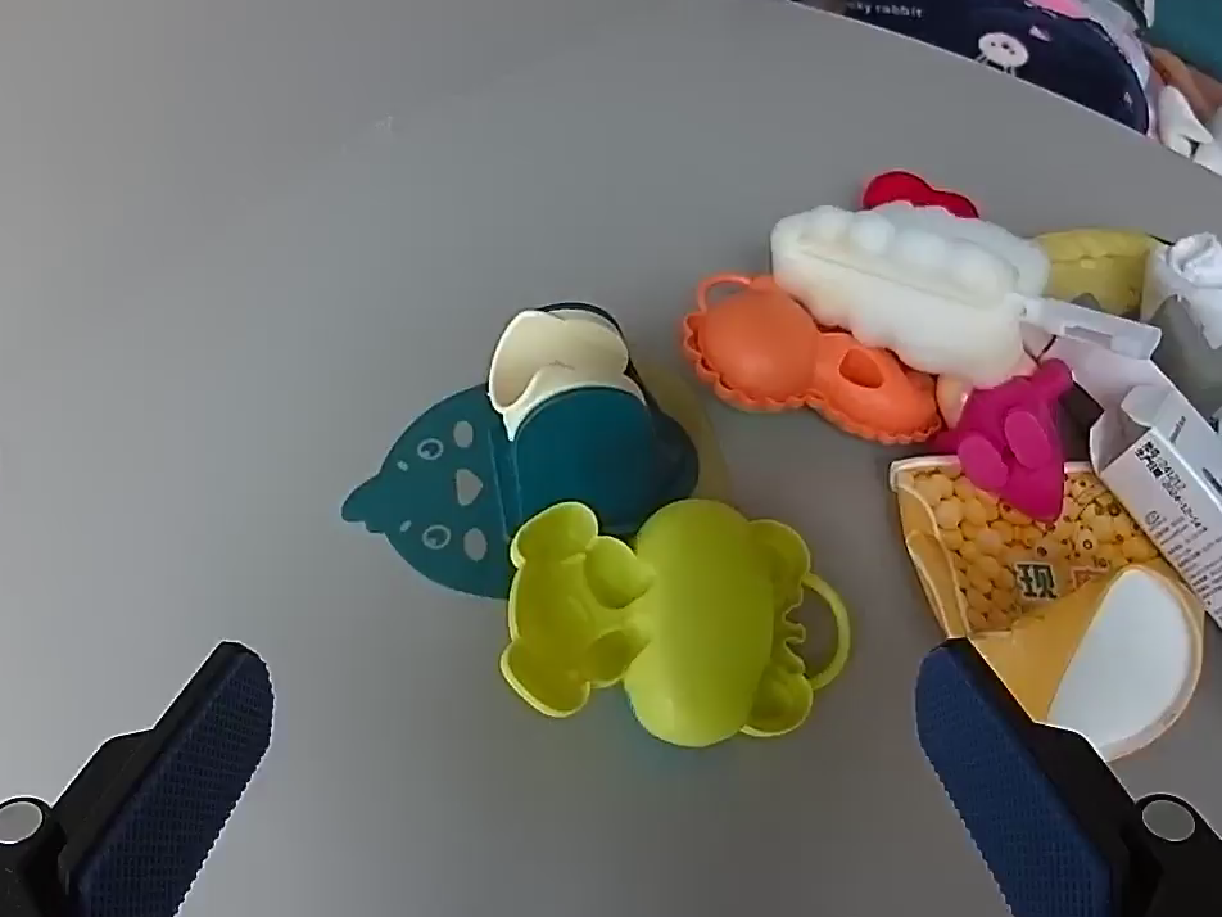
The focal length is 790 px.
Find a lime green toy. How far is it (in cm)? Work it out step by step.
Position in the image: (684, 618)
Edge pixels: (667, 741), (688, 500)
Span in pixels = √((688 - 667)² + (741 - 500)²) = 242 px
True span ≈ 5.2 cm
Distance = focal length × true span / span in pixels = 790 × 5.2 / 242 = 17.0 cm
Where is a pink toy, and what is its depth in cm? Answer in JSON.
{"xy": [1005, 438], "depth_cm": 17.8}
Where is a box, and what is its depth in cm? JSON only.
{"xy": [1162, 461], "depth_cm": 16.6}
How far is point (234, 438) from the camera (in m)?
0.233
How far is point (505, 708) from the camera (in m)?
0.179
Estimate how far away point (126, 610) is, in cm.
19.2
